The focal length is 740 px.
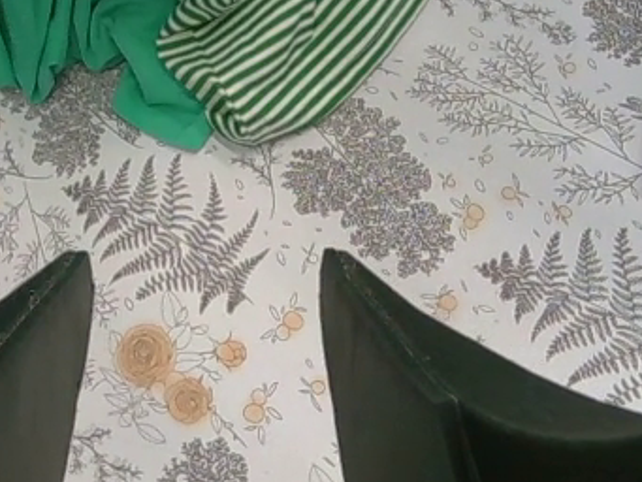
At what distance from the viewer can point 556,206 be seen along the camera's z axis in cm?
47.8

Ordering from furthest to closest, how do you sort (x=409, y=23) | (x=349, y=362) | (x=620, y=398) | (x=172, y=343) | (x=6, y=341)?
(x=409, y=23), (x=172, y=343), (x=620, y=398), (x=349, y=362), (x=6, y=341)

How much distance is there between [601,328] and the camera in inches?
17.96

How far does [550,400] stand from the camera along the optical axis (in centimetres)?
8.1

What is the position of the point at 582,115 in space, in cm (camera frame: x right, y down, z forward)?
(16.5, -8.1, 49.3)

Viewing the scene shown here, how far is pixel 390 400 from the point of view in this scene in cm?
9.4

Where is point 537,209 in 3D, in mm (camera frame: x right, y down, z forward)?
(132, -20, 479)

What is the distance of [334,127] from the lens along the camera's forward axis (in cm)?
50.8

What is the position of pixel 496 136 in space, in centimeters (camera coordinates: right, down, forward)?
(11.2, -6.8, 49.5)

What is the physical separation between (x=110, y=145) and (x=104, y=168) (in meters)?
0.02

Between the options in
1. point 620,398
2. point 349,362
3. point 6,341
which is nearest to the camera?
point 6,341

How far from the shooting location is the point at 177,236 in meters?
0.50

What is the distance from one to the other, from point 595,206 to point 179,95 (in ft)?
0.91

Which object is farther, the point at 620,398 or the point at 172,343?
the point at 172,343

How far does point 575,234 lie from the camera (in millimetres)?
473

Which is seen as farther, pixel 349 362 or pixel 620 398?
pixel 620 398

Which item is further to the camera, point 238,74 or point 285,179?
point 285,179

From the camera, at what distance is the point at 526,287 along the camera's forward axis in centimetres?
46.6

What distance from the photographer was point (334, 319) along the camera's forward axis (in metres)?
0.13

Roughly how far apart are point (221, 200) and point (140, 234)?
0.06 meters

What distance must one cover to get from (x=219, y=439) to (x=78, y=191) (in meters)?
0.20

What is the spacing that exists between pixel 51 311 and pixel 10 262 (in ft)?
1.43

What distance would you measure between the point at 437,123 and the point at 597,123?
0.10m
